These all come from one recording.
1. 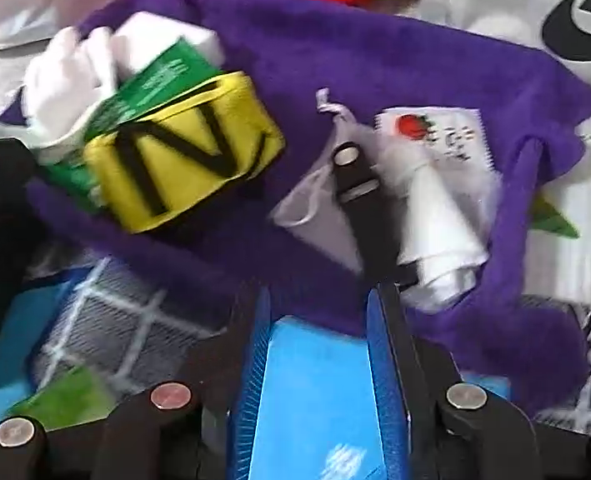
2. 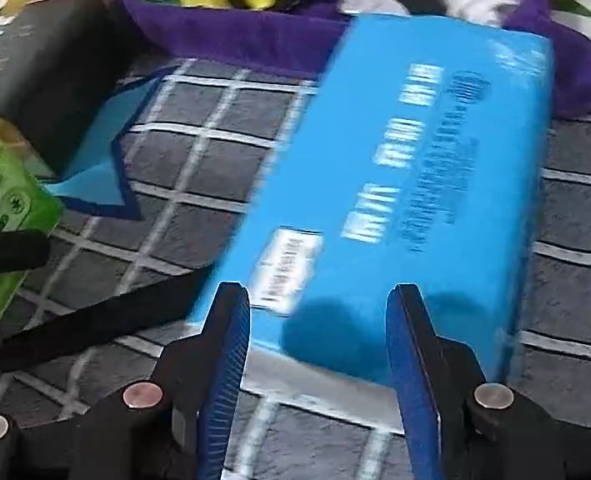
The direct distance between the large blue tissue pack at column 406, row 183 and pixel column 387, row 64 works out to 6 cm.
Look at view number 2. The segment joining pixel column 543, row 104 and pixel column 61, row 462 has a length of 18 cm.
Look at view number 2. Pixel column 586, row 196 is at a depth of 20 cm.
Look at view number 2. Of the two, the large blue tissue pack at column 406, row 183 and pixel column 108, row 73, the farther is pixel column 108, row 73.
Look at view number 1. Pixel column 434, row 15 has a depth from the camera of 31 cm.
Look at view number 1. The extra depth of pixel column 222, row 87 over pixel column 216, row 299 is 6 cm.
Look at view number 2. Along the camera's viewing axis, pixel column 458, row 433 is 8 cm out.
